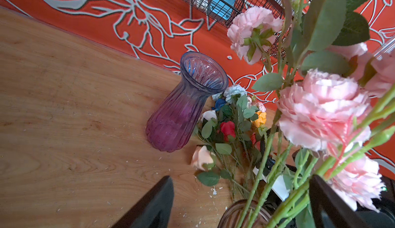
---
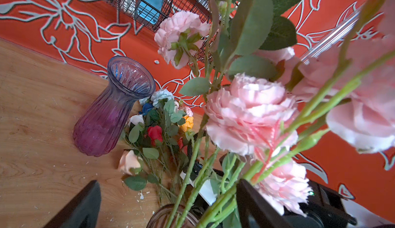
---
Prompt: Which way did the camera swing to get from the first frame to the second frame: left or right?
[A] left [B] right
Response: B

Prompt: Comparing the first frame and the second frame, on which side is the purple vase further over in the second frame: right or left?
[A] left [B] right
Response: A

